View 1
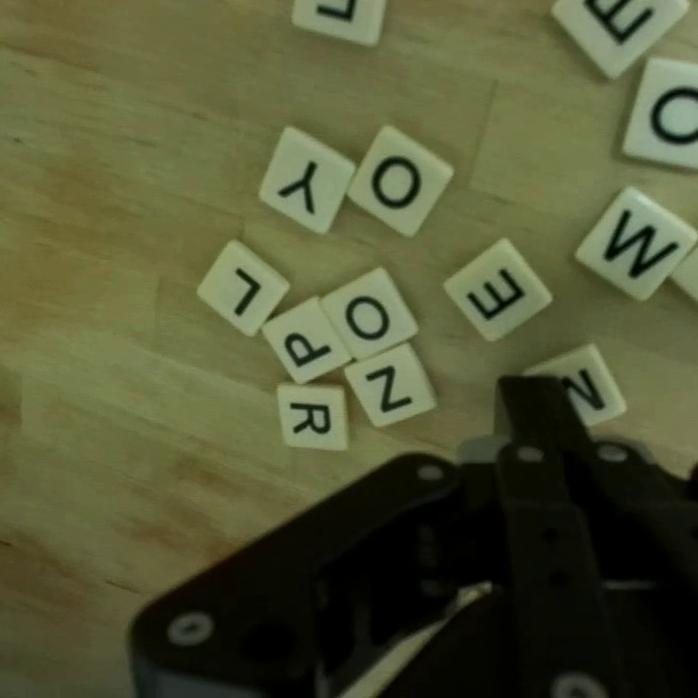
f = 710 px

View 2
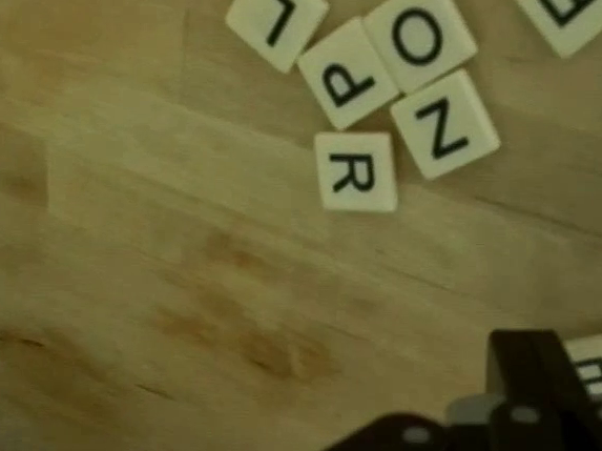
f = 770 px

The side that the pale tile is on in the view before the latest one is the right.
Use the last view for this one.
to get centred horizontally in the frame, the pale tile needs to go left.
